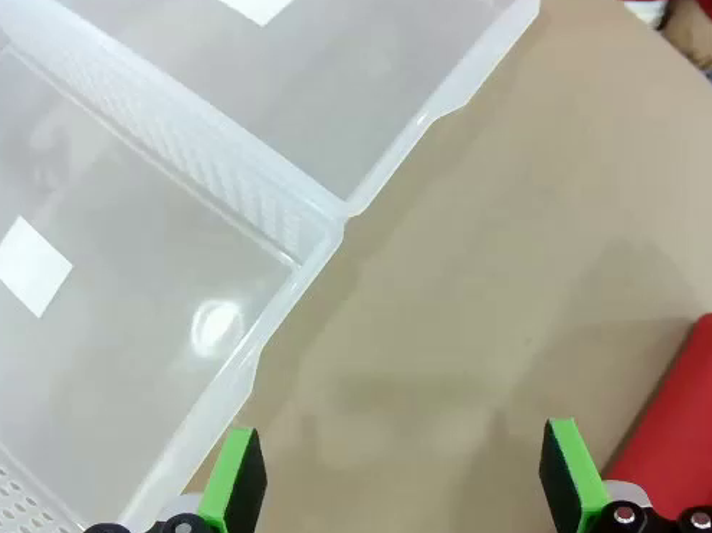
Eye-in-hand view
Check whether the distance from the camera to the spot at pixel (252, 260) exceeds 0.64 m.
Nope.
In the actual world, the spot at pixel (150, 321) is how far from the spot at pixel (478, 232)? Give it in m.
0.178 m or so.
Estimate how far the spot at pixel (498, 364) lies from the spot at pixel (252, 260) in the physical scene. Give it in m.
0.138 m
From the spot at pixel (79, 230), how far is the spot at pixel (282, 394)? Give it in m.
Somewhere around 0.141 m.
